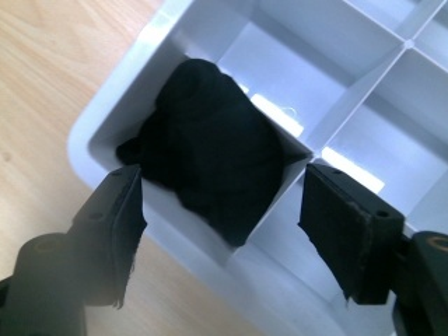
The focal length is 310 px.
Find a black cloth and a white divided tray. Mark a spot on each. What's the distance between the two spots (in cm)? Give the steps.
Black cloth: at (205, 149), depth: about 13.8 cm
White divided tray: at (345, 70), depth: about 17.8 cm
Difference in the image plane: about 9.7 cm
Depth difference = 17.8 - 13.8 = 4.0 cm
Distance = sqrt(difference in the image plane^2 + depth difference^2) = sqrt(9.7^2 + 4.0^2) = 10.5 cm
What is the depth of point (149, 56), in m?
0.112
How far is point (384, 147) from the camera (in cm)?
17.7
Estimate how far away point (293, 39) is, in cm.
18.2
